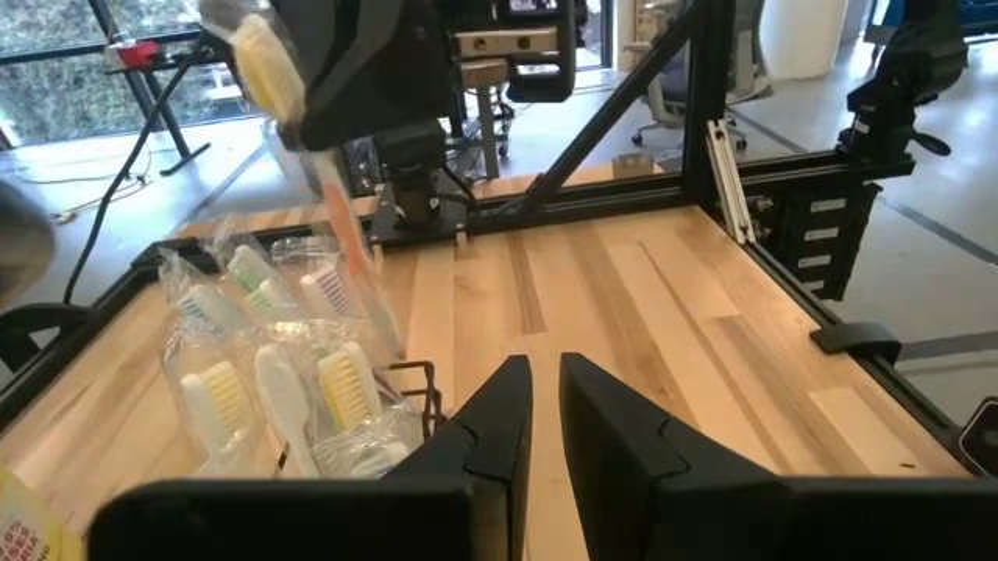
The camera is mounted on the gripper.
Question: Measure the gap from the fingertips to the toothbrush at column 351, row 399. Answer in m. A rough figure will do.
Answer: 0.09

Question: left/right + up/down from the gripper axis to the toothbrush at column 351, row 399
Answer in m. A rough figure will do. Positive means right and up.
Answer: -0.06, -0.04

